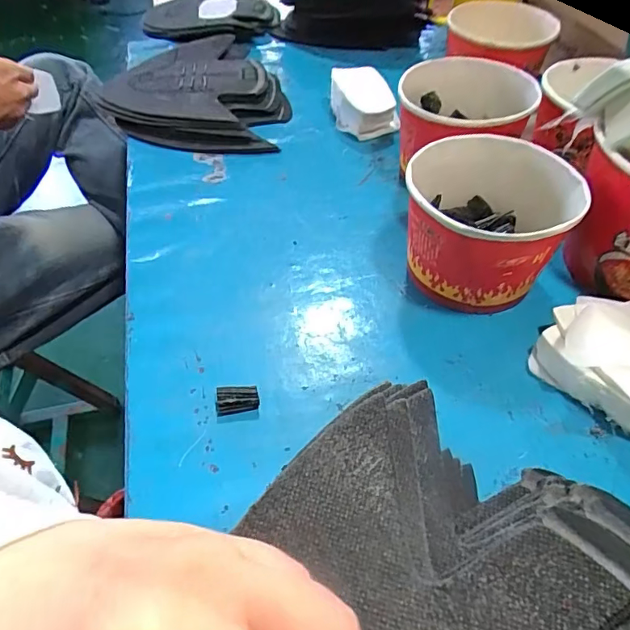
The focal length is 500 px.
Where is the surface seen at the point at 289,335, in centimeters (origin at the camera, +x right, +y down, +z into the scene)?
(-1.8, 1.5, 35.6)

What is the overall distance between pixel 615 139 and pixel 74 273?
0.615 m

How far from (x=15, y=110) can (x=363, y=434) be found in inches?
21.43

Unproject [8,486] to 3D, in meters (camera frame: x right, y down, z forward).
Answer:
(-0.092, 0.051, 0.151)

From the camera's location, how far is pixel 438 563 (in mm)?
165

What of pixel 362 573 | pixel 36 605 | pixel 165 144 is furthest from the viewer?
pixel 165 144

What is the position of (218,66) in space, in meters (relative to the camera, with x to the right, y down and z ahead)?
(-0.114, -0.294, 0.595)

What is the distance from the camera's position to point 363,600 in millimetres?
151

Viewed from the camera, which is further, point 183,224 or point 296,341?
point 183,224

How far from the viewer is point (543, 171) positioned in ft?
1.200

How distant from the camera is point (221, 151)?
50.4 centimetres

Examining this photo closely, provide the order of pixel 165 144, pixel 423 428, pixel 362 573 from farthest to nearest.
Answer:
1. pixel 165 144
2. pixel 423 428
3. pixel 362 573

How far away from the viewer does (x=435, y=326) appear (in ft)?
1.204

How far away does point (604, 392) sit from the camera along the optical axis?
0.305m

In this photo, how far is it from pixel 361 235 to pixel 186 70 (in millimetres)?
319

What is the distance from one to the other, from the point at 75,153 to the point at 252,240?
0.444 meters

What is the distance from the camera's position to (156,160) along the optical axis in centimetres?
49.8

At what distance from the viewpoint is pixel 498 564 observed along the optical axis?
0.152 metres

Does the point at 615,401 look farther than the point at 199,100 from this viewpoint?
No

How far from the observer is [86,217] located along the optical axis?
2.312 ft

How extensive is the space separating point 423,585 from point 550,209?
301 millimetres

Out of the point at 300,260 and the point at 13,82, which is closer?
the point at 300,260
